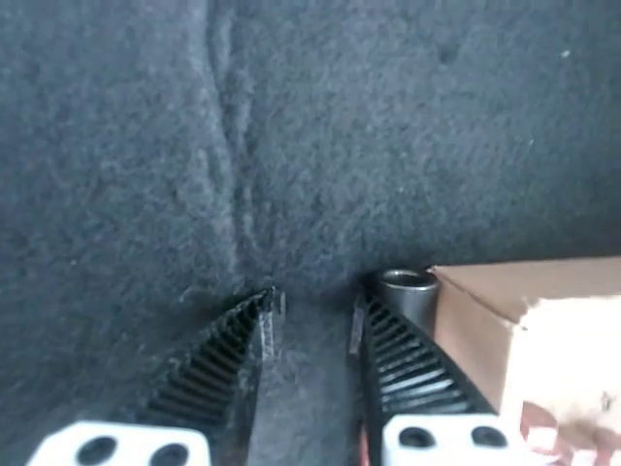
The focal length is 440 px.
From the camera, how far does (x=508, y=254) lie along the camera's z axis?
14.7 cm

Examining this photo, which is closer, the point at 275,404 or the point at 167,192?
the point at 167,192

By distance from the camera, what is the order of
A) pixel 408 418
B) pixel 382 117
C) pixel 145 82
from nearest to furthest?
1. pixel 408 418
2. pixel 145 82
3. pixel 382 117

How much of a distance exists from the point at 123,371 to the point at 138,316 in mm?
17

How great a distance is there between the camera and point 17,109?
9.6 cm

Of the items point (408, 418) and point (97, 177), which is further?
point (97, 177)

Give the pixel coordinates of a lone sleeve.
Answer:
(408,284)

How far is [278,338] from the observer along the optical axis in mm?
131

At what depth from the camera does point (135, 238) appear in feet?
0.362

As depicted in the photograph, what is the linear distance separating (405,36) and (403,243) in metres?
0.059

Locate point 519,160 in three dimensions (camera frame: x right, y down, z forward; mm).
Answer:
(62, -23, 138)

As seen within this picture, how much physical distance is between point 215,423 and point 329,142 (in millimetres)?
75

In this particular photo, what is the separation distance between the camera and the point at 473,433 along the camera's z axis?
0.248 feet

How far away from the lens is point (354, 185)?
126 mm

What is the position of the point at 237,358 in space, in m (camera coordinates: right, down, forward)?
(-0.019, 0.029, 0.100)

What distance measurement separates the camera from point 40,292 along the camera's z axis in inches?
4.22

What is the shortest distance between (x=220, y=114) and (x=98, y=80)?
0.028 m

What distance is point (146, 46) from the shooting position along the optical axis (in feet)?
0.326
